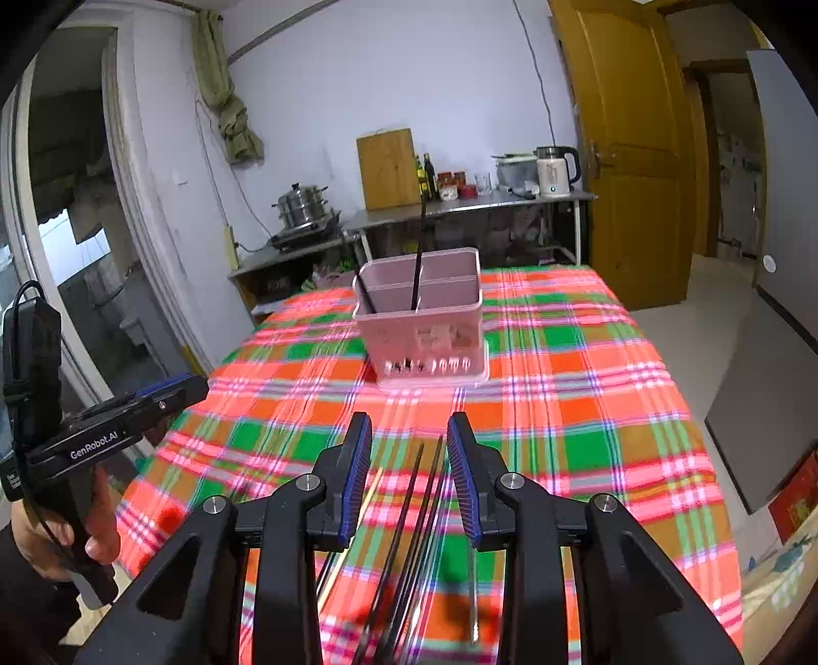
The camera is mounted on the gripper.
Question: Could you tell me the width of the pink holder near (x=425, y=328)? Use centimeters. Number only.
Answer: 14.4

